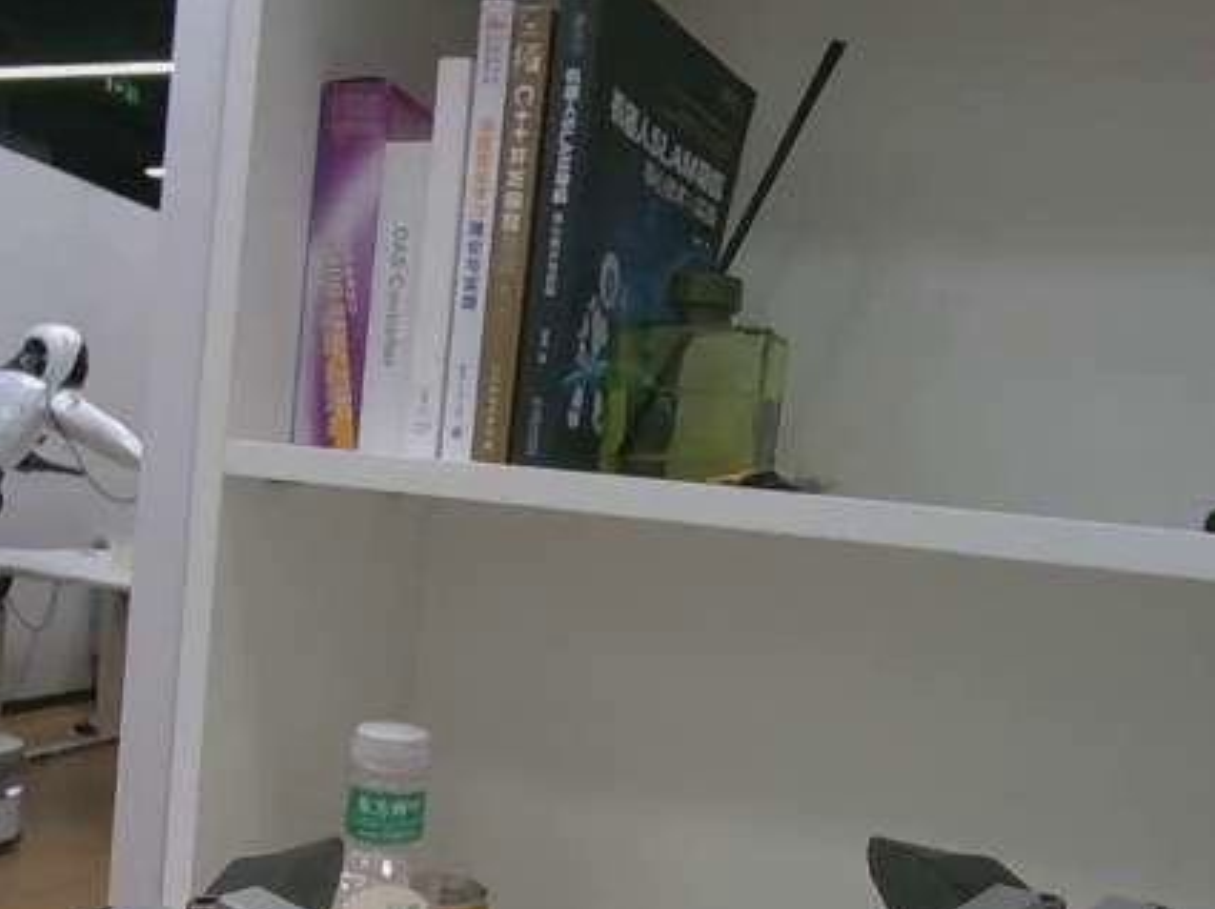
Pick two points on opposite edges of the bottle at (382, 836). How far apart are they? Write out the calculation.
True span ≈ 3.9 cm
Edge pixels: (347, 836), (421, 836)
Apparent span = 421 − 347 = 74 px
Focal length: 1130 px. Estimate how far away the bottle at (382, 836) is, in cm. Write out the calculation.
Distance from the camera = focal length × true span ÷ apparent span = 1130 × 3.9 ÷ 74 = 59.6 cm
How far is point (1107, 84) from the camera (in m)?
0.642
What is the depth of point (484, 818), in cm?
80.4
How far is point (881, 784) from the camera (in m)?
0.708
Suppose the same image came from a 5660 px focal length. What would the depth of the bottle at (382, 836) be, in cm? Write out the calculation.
Distance from the camera = focal length × true span ÷ apparent span = 5660 × 3.9 ÷ 74 = 298.3 cm
